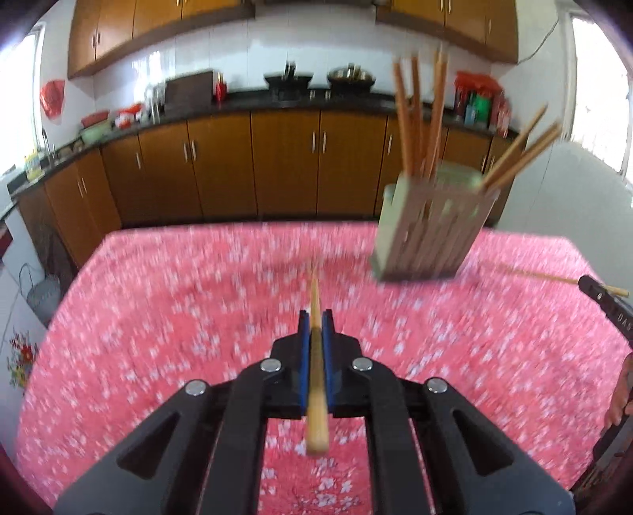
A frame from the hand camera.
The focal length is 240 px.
Is the bamboo chopstick located at [315, 376] or is the grey perforated utensil holder located at [429, 234] the farther one from the camera? Format: JSON
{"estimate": "grey perforated utensil holder"}

Identify whichever of the red floral tablecloth located at [158, 337] and point [311, 212] lies farther from the camera. Format: JSON
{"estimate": "point [311, 212]"}

point [427, 334] further than 150 millimetres from cam
Format: JSON
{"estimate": true}

please estimate depth for point [510, 270]
(in millimeters) Format: JSON
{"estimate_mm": 333}

What's the camera depth reading for point [483, 165]? (in millimeters) Format: JSON
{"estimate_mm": 1316}

Check if point [187, 445] is closer to camera than point [207, 364]. Format: JSON
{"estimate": true}

From the bamboo chopstick located at [315, 376], how far is the red floral tablecloth located at [158, 337]? (in millimeters) Format: JSON
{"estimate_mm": 225}

Depth to point [354, 208], please. (in millimeters) Format: JSON
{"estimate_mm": 1546}

